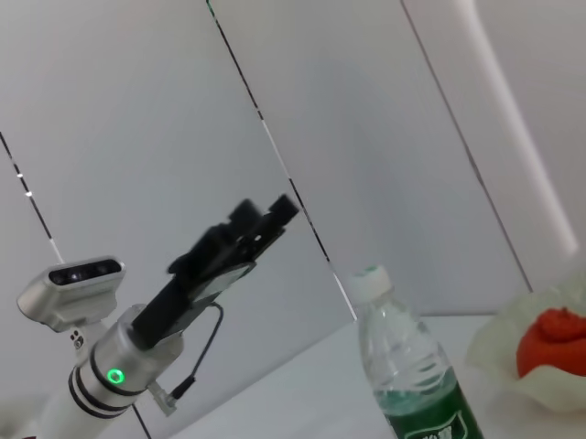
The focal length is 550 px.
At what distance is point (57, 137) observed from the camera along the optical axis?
88.8cm

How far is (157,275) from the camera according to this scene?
0.92m

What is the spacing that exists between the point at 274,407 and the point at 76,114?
0.56 m

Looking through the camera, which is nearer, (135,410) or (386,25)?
(386,25)

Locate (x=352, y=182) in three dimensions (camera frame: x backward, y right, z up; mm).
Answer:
(-880, 84, 61)

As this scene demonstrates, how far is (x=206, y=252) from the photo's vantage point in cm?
40.2

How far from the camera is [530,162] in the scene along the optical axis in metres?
0.61

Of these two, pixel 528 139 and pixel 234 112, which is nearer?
pixel 528 139

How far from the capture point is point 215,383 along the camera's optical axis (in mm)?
938

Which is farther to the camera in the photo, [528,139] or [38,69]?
[38,69]

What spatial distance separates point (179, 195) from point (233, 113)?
180 mm

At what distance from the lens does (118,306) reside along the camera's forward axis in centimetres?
89.0

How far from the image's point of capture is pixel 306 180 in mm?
989

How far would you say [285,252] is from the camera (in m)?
1.01

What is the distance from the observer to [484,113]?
0.63 meters

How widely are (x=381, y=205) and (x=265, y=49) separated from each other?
0.33 m

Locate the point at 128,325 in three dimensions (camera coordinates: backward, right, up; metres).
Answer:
(-0.435, -0.133, -0.082)

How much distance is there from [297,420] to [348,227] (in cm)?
35.4

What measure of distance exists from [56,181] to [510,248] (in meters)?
0.68

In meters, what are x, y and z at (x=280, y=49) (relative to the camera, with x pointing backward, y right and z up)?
(-0.900, -0.030, 0.277)

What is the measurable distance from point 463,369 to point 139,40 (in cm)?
74.0
